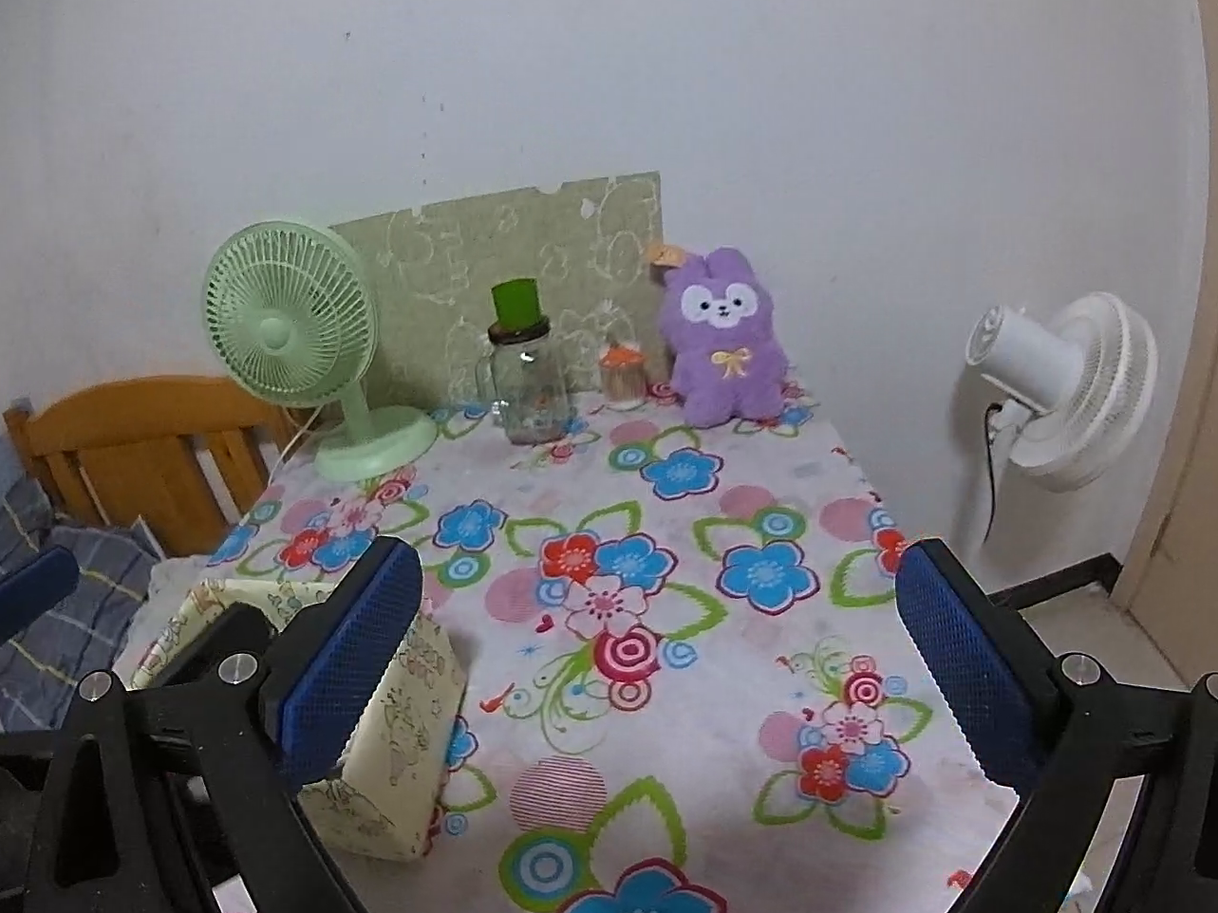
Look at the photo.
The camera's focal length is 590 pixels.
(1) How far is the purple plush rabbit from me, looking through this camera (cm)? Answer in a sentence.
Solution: Along the camera's viewing axis, the purple plush rabbit is 67.0cm out.
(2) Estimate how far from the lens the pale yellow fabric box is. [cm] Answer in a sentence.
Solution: The camera sees the pale yellow fabric box at a depth of 24.6cm.
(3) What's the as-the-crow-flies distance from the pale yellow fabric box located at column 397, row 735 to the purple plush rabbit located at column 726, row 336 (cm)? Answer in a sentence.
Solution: The real-world distance between the pale yellow fabric box and the purple plush rabbit is approximately 53.3cm.
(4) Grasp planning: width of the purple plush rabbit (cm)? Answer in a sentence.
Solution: The physical width of the purple plush rabbit comes out to 13.0cm.
